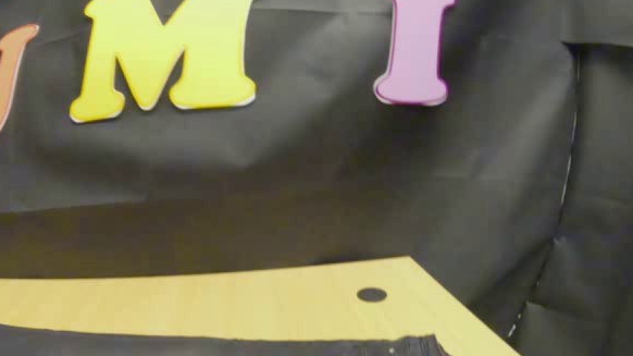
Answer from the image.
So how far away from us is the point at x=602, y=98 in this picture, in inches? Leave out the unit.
27.1
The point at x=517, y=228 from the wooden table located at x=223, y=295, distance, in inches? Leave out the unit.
28.3
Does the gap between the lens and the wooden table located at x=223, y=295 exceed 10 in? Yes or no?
yes
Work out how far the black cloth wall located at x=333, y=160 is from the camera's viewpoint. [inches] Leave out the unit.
26.1
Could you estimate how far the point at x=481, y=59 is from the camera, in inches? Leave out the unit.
27.0
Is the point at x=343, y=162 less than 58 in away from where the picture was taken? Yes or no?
yes
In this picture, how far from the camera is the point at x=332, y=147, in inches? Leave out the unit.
25.8
